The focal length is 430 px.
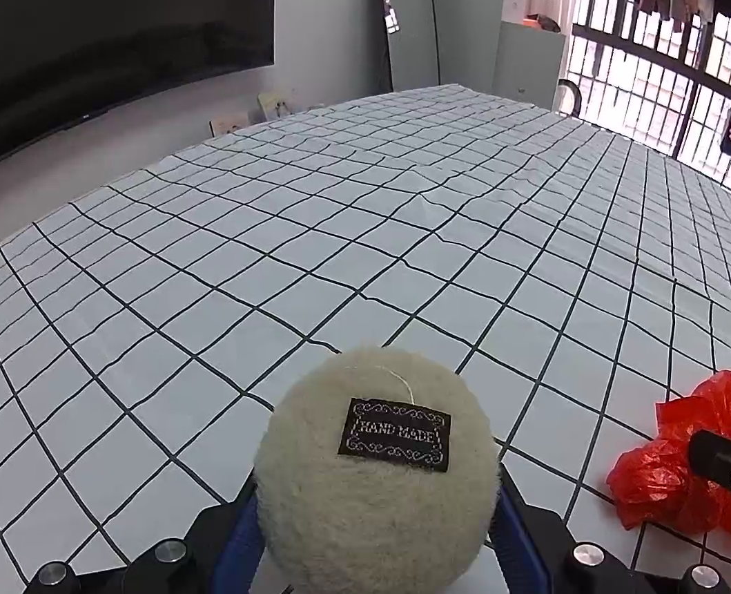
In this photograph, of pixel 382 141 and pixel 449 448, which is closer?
pixel 449 448

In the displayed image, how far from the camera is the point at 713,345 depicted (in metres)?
0.238

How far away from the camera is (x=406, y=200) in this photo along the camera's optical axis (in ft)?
1.189

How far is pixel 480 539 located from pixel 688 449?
11.5 centimetres

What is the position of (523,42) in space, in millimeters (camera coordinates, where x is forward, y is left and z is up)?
(1765, -768, 1327)

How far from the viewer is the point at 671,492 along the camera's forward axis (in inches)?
4.94

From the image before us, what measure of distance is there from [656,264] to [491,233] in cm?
16.4

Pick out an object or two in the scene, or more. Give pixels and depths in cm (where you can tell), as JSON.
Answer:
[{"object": "cream fluffy ball", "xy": [375, 481], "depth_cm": 8.4}, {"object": "mirror", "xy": [407, 4]}, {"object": "barred window", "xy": [689, 39]}, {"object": "black TV", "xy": [34, 39]}]

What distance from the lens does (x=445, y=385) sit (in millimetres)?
104

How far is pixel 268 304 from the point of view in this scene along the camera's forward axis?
0.246 m

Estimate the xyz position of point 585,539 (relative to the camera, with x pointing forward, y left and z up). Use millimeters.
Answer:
(136, -92, -97)

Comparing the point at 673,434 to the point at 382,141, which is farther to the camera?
the point at 382,141

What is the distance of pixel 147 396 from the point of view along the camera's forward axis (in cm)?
18.8

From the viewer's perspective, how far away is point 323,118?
59.2cm

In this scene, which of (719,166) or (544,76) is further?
(719,166)

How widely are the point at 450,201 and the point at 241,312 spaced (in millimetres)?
218

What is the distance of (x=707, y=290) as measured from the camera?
30.0cm

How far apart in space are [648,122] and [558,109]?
908mm
